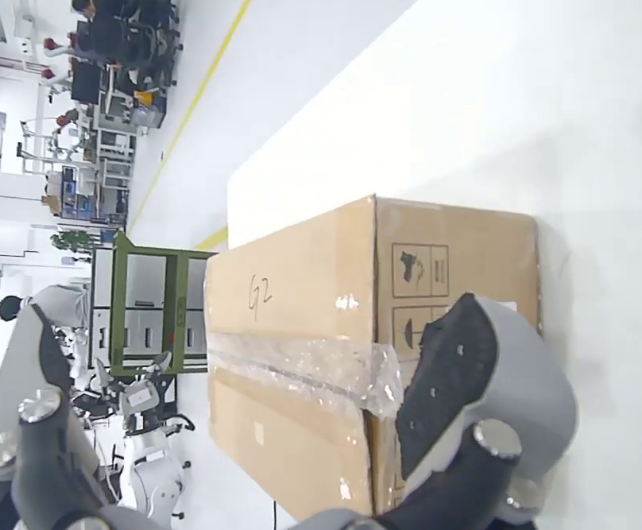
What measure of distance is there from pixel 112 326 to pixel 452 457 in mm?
2075

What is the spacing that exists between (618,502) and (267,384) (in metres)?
0.266

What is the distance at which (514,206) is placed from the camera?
34.1cm

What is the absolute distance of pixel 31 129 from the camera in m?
5.204

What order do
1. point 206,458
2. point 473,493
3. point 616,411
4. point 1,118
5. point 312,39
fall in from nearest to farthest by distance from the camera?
1. point 473,493
2. point 616,411
3. point 312,39
4. point 206,458
5. point 1,118

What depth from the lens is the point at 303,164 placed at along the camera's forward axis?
61.7 centimetres

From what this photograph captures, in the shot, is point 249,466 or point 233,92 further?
point 233,92

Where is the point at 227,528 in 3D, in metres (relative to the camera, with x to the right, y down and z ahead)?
(-0.590, 1.711, 2.259)

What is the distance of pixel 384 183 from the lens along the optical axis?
1.522ft

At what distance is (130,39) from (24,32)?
2.919m

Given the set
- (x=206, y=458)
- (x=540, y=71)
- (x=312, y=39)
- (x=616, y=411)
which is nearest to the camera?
(x=616, y=411)

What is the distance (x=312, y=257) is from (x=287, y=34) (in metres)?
2.284

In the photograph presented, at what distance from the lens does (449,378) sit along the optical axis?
8.6 centimetres

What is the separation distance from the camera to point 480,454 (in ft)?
0.231

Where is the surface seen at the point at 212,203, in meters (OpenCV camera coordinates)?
(-0.872, -0.487, 2.970)

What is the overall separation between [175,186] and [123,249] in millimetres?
2356

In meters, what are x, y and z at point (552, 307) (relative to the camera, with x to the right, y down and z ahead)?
(0.172, 0.033, 0.312)

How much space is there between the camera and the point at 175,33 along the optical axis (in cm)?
400.8

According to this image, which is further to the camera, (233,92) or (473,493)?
(233,92)

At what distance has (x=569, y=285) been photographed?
0.303m

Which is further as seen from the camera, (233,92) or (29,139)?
(29,139)

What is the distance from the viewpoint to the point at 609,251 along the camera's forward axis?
0.284 meters

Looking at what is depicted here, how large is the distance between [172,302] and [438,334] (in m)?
2.119
